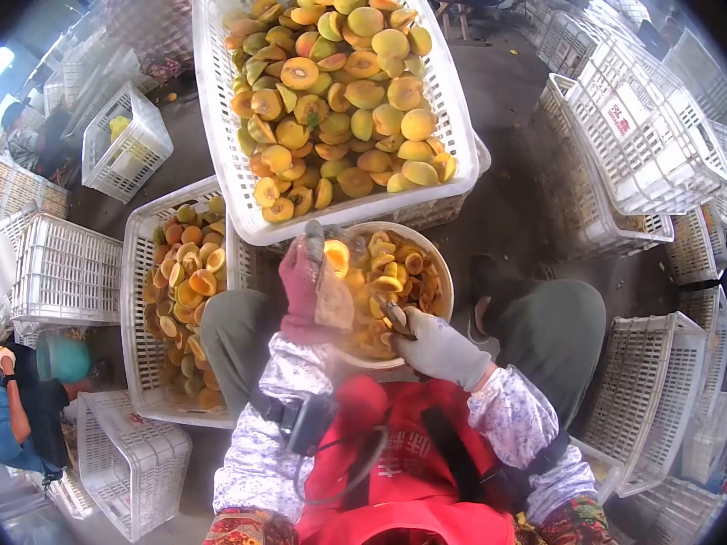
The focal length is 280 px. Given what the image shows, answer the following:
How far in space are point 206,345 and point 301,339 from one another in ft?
0.457

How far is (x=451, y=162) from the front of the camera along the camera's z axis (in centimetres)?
39.0

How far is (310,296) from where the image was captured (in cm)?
28.9

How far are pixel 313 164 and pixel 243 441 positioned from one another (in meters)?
0.447

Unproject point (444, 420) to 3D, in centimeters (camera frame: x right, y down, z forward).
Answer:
(11.9, 21.2, 35.1)

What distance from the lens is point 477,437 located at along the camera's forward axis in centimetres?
29.5

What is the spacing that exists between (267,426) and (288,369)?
71 mm

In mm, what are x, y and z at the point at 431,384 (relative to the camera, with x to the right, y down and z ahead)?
(132, 215, 500)

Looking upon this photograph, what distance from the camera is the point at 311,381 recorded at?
0.299m

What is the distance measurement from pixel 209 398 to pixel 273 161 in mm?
497

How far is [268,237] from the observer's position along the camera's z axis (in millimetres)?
360

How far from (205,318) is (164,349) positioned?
42.8 cm

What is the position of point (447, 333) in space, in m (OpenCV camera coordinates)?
(0.095, 0.068, 0.301)

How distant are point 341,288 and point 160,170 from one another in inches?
43.04

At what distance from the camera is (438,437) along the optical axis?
32.8 centimetres

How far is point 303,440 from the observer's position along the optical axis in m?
0.245

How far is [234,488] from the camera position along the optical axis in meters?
0.199

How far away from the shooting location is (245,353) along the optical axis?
311mm
